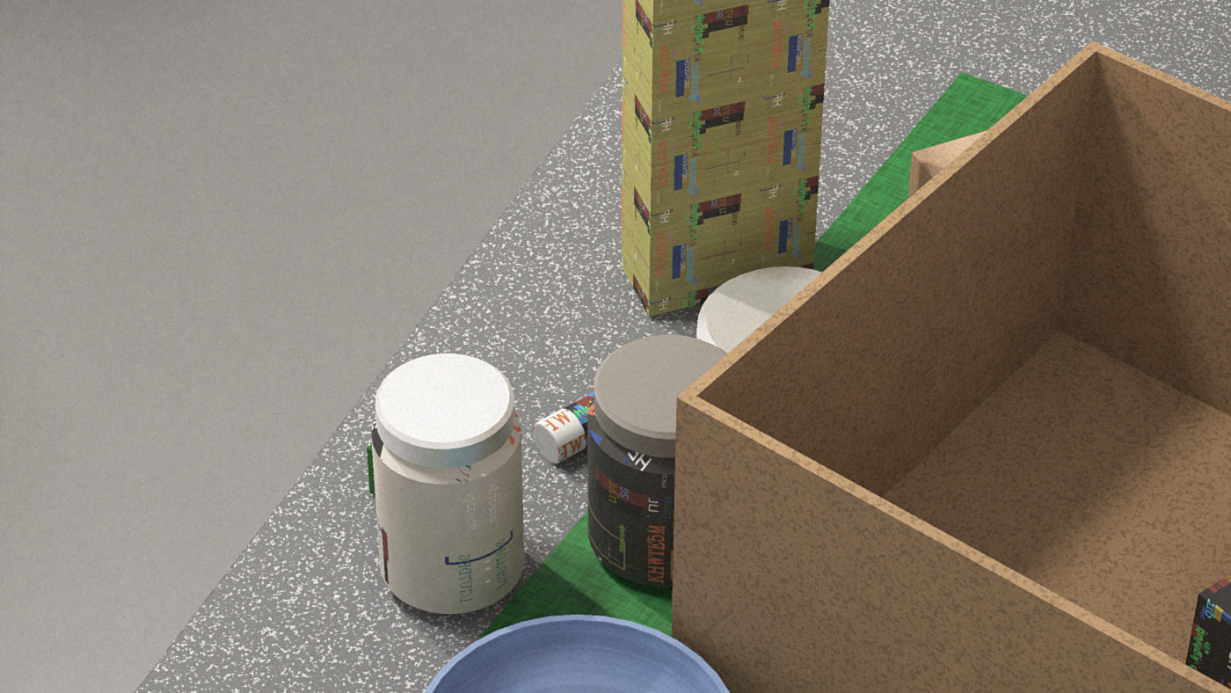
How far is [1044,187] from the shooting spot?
141.0 centimetres

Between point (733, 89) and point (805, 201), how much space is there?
0.287 feet

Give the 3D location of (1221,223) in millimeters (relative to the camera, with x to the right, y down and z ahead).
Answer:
(271, -55, 1396)

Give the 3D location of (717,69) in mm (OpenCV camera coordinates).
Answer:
(46, -126, 1424)

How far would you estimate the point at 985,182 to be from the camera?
1.355 metres

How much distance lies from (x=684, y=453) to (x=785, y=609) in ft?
0.250

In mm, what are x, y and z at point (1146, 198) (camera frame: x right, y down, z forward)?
(241, -67, 1418)

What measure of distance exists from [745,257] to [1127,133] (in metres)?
0.204

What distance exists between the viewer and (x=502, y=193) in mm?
2564

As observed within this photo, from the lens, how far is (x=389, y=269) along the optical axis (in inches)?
98.19

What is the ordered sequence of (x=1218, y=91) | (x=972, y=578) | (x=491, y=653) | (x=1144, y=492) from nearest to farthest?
(x=972, y=578) < (x=491, y=653) < (x=1144, y=492) < (x=1218, y=91)

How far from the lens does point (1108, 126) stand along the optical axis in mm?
1409

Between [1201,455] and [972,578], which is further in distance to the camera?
[1201,455]

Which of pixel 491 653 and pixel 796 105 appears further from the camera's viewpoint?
pixel 796 105

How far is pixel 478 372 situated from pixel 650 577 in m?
0.123

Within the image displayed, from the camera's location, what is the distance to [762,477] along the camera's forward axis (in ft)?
3.982

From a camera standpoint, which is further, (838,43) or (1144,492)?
(838,43)

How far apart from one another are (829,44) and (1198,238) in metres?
0.326

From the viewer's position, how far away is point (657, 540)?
1352 mm

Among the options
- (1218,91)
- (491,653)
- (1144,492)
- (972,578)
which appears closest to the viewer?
(972,578)

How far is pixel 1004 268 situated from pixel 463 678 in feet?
1.042

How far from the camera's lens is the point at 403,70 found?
268.7cm

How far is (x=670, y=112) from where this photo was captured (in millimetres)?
1431
